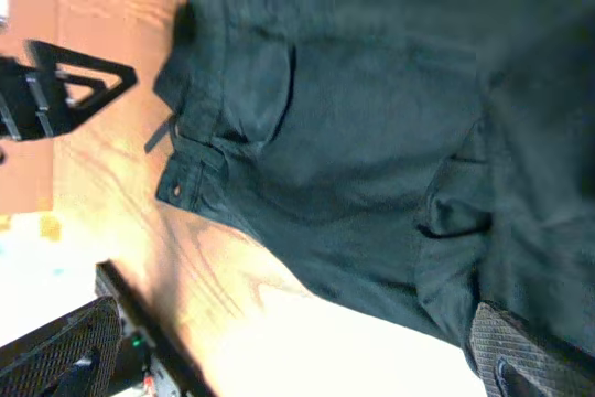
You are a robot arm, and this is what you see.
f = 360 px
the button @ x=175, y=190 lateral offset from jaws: 11.8 centimeters to the left
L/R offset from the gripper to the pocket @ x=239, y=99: 5.1 centimeters to the left
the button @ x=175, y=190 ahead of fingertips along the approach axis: 24.2 centimeters
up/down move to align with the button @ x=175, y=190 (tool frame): 6.5 centimeters down
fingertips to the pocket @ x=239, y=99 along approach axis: 24.6 centimeters
